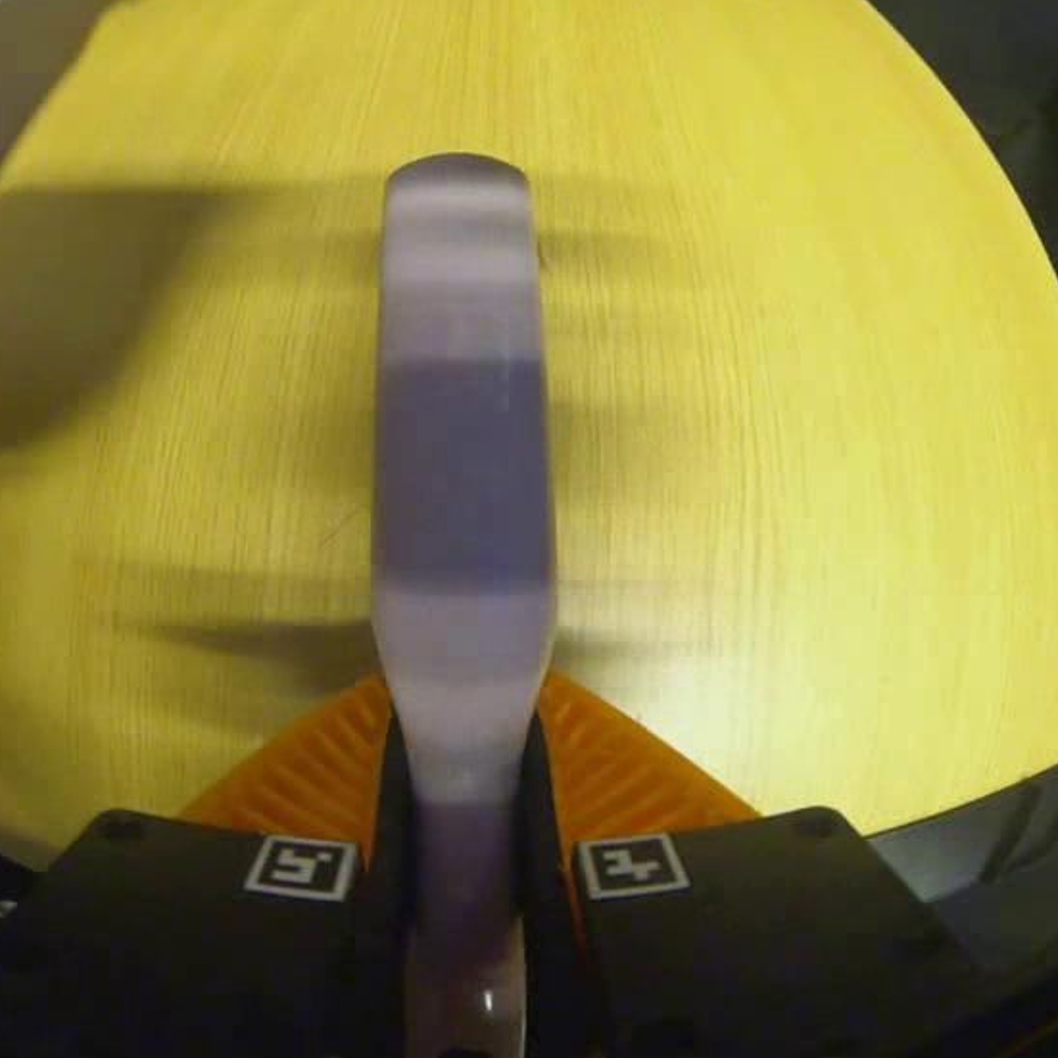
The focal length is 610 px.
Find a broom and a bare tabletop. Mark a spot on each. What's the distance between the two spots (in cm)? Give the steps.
Broom: at (465, 465), depth ≈ 10.9 cm
Bare tabletop: at (851, 408), depth ≈ 17.8 cm
Difference in the image plane ≈ 13.6 cm
Depth difference = 17.8 - 10.9 = 6.9 cm
Total distance = sqrt(difference in the image plane^2 + depth difference^2) = sqrt(13.6^2 + 6.9^2) = 15.3 cm
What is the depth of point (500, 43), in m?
0.231
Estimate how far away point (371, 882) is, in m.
0.064
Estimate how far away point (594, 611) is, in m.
0.163
